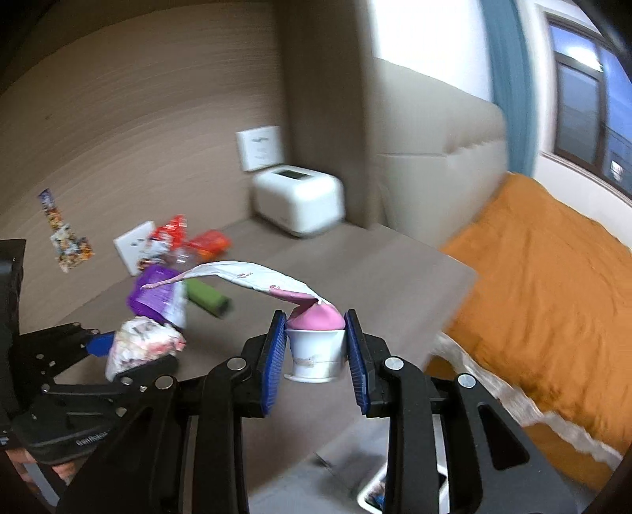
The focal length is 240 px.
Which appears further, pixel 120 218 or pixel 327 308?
pixel 120 218

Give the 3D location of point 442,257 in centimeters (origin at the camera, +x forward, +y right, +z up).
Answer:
(35.0, 20.2, 0.4)

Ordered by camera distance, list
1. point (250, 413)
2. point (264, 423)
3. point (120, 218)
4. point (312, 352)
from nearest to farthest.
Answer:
point (250, 413), point (312, 352), point (264, 423), point (120, 218)

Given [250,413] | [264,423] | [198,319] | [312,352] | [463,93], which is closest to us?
[250,413]

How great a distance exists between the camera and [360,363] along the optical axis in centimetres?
7.9

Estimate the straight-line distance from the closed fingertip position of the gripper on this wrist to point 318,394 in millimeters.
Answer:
118

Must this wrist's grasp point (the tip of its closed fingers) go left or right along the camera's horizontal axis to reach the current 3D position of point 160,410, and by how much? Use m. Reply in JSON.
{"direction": "left", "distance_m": 0.046}

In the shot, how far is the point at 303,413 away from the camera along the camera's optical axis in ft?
0.624

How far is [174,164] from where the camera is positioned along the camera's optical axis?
362 mm

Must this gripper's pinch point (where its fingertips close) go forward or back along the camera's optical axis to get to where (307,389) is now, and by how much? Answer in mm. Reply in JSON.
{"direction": "forward", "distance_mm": 81}

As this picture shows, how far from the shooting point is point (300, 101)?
0.399m

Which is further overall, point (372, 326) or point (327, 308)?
point (372, 326)

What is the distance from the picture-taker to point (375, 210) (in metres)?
0.415

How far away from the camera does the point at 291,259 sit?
381mm

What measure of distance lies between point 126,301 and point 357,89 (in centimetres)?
51.4

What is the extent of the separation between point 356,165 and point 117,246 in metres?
0.455

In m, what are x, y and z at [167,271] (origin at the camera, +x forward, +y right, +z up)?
(0.300, -0.211, -0.016)

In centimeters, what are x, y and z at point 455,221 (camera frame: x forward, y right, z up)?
(75.5, 50.1, 13.8)

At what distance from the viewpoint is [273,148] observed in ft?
1.556

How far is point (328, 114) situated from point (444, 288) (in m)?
0.336

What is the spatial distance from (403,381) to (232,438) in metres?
0.053

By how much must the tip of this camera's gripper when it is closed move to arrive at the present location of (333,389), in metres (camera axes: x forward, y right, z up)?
(0.079, 0.016, -0.087)

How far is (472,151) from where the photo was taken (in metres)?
0.763

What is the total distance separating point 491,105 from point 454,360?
1.555m

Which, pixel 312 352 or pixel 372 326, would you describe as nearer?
pixel 312 352

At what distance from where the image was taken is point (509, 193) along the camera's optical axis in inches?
41.99

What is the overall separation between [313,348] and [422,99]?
0.677 m
